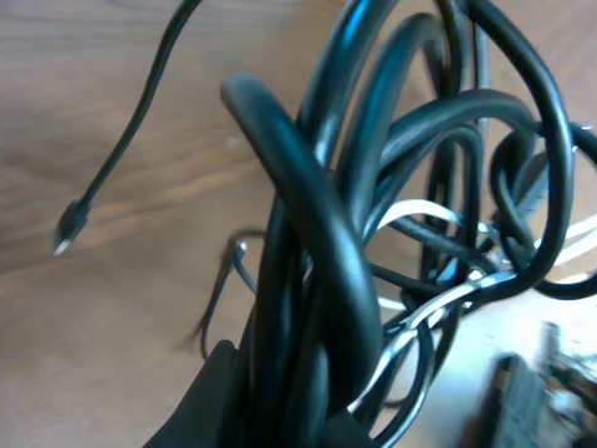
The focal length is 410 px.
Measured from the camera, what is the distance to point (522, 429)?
1.567 ft

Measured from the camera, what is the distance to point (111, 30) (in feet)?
1.379

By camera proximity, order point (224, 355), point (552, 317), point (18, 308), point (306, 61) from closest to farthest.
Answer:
point (224, 355)
point (18, 308)
point (306, 61)
point (552, 317)

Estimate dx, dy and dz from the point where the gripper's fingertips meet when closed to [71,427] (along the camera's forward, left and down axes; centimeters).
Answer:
(14.7, 13.4, 9.5)

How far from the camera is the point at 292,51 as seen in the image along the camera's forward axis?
2.054 feet

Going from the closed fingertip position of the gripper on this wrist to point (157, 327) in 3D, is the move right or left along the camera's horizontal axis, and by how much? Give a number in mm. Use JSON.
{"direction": "left", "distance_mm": 100}

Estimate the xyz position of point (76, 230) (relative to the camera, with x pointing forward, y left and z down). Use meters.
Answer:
(0.300, 0.173, 0.005)

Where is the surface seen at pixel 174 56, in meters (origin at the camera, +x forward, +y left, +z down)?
(0.460, 0.145, -0.195)

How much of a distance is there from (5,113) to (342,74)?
348 mm

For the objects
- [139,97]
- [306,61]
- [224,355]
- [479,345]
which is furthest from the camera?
[306,61]

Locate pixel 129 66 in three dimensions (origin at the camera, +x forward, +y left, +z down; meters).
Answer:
(0.411, 0.178, -0.166)

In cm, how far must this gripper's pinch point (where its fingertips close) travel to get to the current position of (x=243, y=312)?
26.8

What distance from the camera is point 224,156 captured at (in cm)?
43.3

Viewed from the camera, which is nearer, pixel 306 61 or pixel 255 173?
pixel 255 173

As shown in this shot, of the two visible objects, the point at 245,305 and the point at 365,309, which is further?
the point at 245,305

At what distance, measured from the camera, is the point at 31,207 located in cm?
28.7

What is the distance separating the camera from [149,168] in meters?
0.367

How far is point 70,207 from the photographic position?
30.5 centimetres

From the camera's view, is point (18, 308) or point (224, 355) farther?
point (18, 308)

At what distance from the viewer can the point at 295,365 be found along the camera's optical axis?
6.4 cm

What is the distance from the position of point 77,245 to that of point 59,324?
61 mm

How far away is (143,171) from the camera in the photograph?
1.187 feet

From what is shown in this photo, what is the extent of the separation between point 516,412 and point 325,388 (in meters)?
0.531

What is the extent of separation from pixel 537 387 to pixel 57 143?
61.8cm

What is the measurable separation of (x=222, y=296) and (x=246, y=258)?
5.1 centimetres

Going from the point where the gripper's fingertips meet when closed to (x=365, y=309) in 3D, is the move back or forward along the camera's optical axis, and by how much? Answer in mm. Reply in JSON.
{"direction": "back", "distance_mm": 35}

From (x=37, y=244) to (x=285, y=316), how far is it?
0.283 metres
